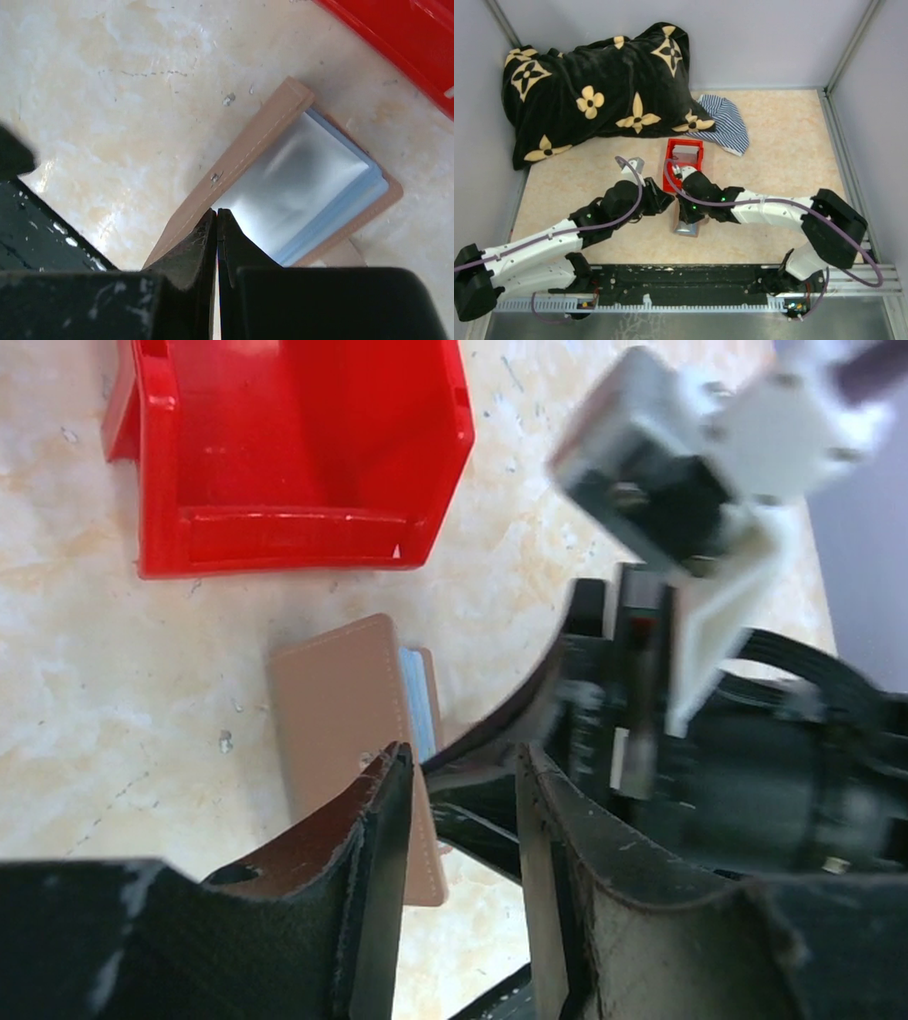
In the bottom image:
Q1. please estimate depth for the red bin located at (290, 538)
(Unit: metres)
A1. I'd estimate 0.236 m.

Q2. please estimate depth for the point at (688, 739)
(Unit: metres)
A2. I'd estimate 0.144 m.

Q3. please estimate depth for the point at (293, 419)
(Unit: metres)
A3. I'd estimate 0.282 m.

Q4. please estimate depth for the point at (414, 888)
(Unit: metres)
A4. I'd estimate 0.210 m.

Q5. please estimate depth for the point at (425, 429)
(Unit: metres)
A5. I'd estimate 0.251 m.

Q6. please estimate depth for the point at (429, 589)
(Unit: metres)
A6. I'd estimate 0.319 m.

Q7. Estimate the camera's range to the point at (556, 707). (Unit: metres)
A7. It's 0.149 m away.

